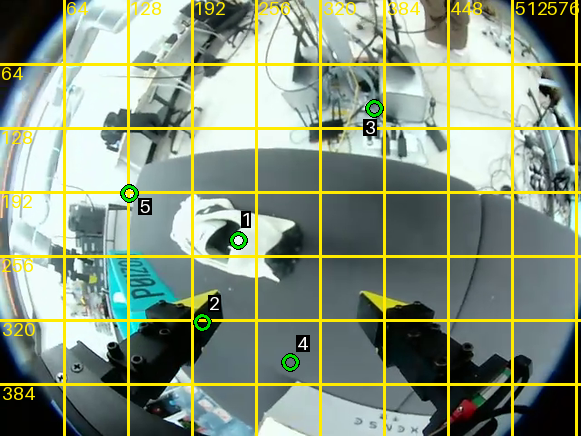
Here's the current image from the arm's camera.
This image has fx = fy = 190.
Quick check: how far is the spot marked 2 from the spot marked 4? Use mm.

Roughly 272 millimeters

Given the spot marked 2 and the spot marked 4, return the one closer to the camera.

The spot marked 2

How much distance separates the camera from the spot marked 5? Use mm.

Roughly 2218 millimeters

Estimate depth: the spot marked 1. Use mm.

Roughly 196 millimeters

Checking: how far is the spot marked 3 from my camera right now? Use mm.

Roughly 831 millimeters

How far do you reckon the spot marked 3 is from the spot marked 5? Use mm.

Roughly 3333 millimeters

